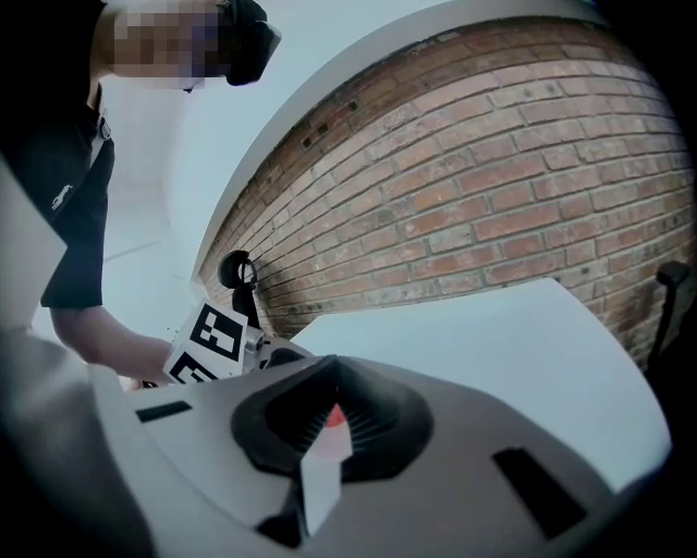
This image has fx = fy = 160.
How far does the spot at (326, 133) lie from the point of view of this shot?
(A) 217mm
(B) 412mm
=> B
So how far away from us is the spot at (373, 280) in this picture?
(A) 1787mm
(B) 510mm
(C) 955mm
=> B
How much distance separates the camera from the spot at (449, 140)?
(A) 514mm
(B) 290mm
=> B
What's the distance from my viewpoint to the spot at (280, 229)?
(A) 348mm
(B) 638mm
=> B
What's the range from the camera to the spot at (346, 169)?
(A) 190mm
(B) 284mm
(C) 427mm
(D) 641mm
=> C
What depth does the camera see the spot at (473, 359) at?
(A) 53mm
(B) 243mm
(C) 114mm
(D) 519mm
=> B
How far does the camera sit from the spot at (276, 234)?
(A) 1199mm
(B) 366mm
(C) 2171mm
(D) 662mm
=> D
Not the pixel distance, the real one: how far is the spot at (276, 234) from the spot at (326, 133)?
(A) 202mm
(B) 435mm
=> B
